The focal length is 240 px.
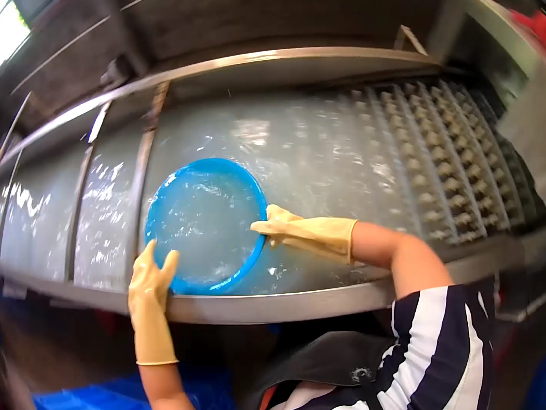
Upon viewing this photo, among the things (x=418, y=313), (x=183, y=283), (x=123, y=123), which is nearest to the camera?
(x=418, y=313)

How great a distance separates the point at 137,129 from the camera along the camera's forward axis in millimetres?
750

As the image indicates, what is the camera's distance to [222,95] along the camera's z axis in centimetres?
77.9

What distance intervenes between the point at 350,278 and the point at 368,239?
192 millimetres

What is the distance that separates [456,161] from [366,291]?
511 mm

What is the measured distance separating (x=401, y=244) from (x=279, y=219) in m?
0.253

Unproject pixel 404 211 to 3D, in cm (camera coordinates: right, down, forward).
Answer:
(34.9, 2.0, 57.0)

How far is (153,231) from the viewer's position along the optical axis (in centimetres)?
63.4

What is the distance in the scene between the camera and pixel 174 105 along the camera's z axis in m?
0.817

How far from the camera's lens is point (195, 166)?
0.666 meters

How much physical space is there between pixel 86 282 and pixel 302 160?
32.05 inches

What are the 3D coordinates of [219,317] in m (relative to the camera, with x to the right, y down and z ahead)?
(-0.104, 0.217, 0.422)

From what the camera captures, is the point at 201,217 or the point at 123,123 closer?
the point at 201,217

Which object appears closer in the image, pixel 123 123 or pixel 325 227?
pixel 325 227

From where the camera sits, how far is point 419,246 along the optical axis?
0.314 m

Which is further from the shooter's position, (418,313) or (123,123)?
(123,123)

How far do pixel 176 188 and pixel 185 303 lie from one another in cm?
34.1

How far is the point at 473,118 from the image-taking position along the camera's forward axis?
591 mm

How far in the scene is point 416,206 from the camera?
56.8cm

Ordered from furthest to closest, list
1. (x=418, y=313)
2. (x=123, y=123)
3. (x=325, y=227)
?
1. (x=123, y=123)
2. (x=325, y=227)
3. (x=418, y=313)

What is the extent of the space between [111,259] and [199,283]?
0.345m

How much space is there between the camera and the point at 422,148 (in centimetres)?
61.4

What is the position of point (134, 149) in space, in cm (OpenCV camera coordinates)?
(-52.2, -20.4, 77.3)
